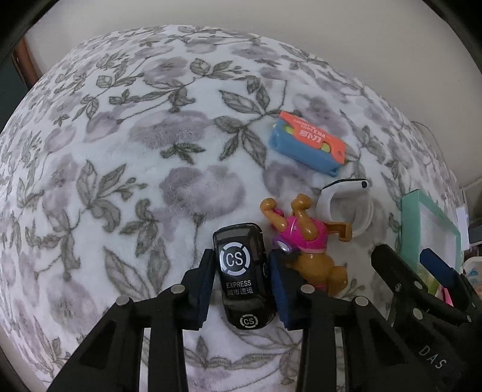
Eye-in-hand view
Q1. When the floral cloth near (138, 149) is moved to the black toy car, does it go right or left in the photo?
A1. right

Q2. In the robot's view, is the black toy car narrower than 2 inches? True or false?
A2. True

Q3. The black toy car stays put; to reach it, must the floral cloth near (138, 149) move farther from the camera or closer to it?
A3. closer

